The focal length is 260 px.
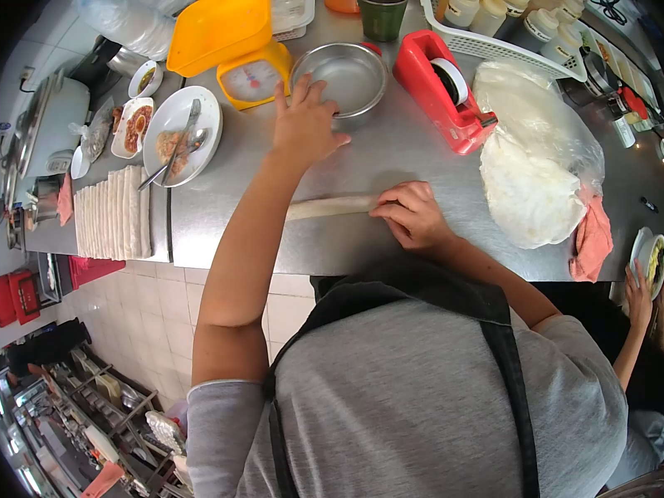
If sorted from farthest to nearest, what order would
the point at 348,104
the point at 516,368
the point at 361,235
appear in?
the point at 361,235
the point at 348,104
the point at 516,368

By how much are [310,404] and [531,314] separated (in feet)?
1.025

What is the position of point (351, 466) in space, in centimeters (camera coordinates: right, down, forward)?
(1.1, 14.5, 12.4)

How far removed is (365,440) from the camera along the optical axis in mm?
137

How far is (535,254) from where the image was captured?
36.5 centimetres

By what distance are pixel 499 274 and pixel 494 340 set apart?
19.6cm

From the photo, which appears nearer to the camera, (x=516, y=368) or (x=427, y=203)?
(x=516, y=368)

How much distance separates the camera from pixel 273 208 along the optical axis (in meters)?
0.270

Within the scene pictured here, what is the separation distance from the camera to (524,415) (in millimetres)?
105

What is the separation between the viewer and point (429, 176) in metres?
0.389

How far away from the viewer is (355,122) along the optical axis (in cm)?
41.5

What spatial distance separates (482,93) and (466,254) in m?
0.280

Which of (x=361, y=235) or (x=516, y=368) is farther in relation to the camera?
(x=361, y=235)

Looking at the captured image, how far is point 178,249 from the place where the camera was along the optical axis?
464 millimetres

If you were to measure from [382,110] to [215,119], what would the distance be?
312 mm

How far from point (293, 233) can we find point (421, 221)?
0.212m

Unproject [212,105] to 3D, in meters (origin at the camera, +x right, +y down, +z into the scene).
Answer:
(-0.232, -0.277, 0.397)

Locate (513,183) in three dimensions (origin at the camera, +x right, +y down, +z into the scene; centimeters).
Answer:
(31.2, -11.7, 35.0)

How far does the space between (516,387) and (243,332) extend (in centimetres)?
26.3

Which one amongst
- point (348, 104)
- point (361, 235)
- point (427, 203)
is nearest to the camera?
point (427, 203)

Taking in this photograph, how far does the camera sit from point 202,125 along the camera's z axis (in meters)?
0.413

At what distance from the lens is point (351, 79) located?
0.360m

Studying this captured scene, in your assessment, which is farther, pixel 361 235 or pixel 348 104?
pixel 361 235
